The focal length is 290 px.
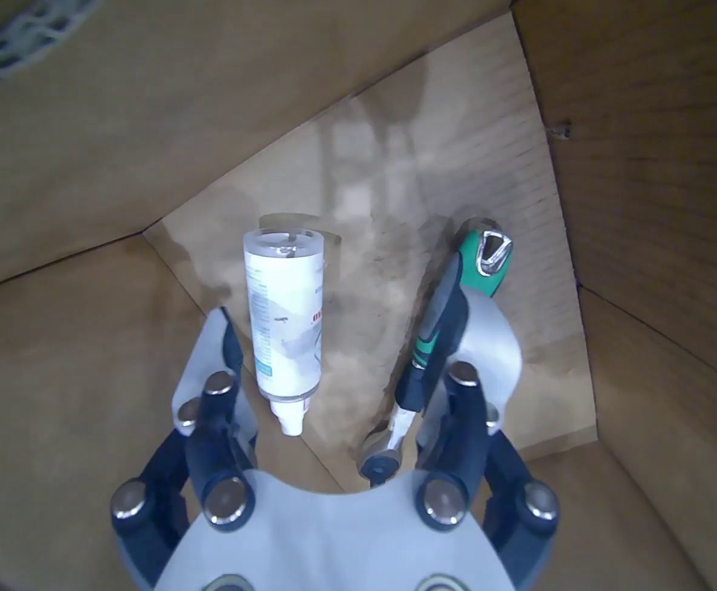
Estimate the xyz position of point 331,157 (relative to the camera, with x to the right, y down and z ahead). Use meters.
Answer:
(-0.014, -0.070, 0.148)

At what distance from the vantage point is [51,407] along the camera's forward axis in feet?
0.341

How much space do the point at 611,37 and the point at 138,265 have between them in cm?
22.9

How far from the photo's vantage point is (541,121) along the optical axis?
0.137m

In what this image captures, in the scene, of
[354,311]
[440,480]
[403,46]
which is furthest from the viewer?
[354,311]

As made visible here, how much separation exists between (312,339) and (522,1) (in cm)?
18.2

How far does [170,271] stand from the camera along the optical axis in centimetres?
17.9

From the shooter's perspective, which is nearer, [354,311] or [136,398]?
[136,398]

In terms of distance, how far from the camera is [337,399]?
0.222 metres

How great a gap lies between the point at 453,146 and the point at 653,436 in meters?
0.194

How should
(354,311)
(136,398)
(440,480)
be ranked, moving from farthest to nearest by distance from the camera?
(354,311) → (136,398) → (440,480)

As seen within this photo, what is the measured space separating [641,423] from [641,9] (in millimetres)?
202

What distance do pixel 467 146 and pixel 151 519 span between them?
0.181m

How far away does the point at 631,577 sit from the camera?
6.30 inches

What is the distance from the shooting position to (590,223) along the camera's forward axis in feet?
0.457

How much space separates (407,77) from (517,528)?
0.168m

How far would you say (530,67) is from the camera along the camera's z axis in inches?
4.94

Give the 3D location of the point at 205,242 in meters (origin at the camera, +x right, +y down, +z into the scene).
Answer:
(-0.091, -0.030, 0.170)

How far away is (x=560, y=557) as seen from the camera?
184 mm

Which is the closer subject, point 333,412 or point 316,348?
point 316,348

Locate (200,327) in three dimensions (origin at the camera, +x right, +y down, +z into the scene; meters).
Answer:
(-0.101, 0.021, 0.186)

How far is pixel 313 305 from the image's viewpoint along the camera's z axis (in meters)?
0.155

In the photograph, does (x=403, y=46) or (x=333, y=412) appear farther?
(x=333, y=412)
